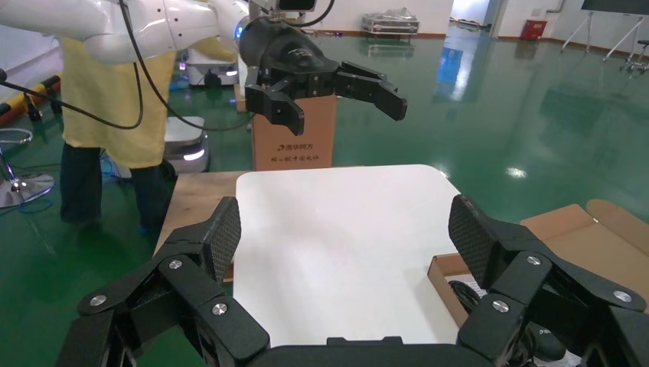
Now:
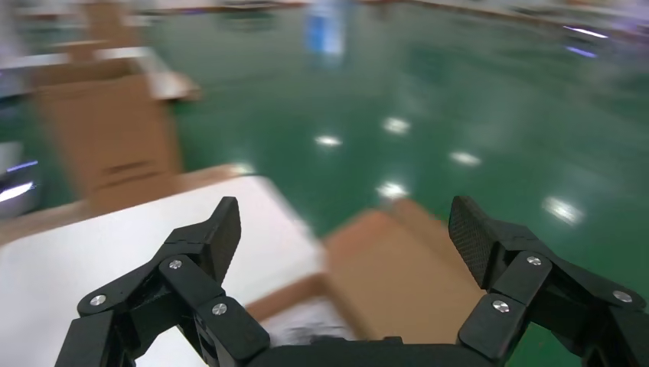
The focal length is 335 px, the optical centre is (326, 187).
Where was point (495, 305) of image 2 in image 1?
on the gripper
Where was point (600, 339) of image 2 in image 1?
on the gripper
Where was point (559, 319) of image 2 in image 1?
on the gripper
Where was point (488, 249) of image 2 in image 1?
on the gripper
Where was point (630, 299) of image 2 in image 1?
on the gripper
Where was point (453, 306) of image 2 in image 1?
out of view
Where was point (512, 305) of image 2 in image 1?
on the gripper
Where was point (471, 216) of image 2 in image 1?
on the gripper
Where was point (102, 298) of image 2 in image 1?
on the gripper
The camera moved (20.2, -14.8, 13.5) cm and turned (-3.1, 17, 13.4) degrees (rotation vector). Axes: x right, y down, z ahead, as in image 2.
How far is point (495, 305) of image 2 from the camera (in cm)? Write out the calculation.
Same point in image 1: it moves with the camera, so can't triangulate
Depth ≈ 8.1 cm
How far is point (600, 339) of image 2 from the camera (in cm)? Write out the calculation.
Same point in image 1: it moves with the camera, so can't triangulate
Depth ≈ 8.5 cm
